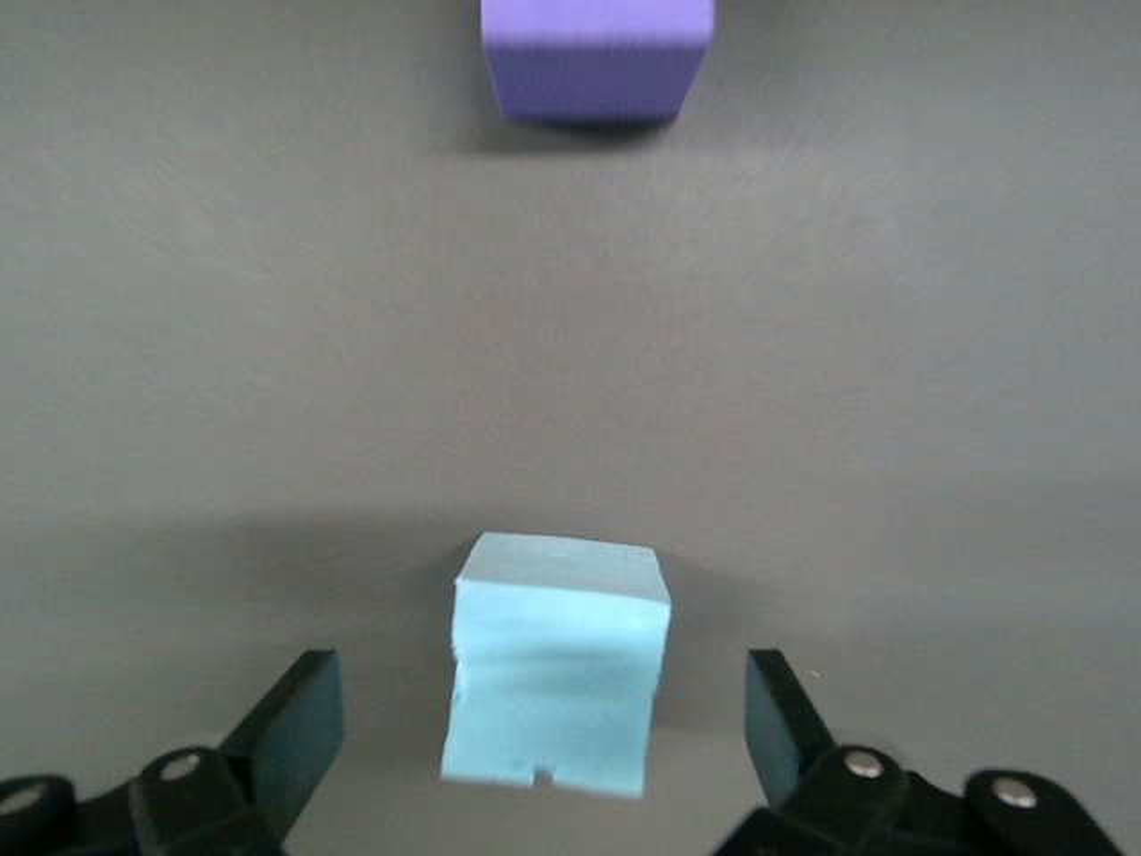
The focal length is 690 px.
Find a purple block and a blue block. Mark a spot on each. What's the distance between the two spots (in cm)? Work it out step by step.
Purple block: at (599, 56), depth ≈ 19.5 cm
Blue block: at (555, 666), depth ≈ 18.3 cm
Difference in the image plane ≈ 17.0 cm
Depth difference = 19.5 - 18.3 = 1.2 cm
Distance = √(difference in the image plane² + depth difference²) = √(17.0² + 1.2²) = 17.0 cm
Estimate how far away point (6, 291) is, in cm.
24.1
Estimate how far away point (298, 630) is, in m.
0.254
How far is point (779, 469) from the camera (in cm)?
25.3
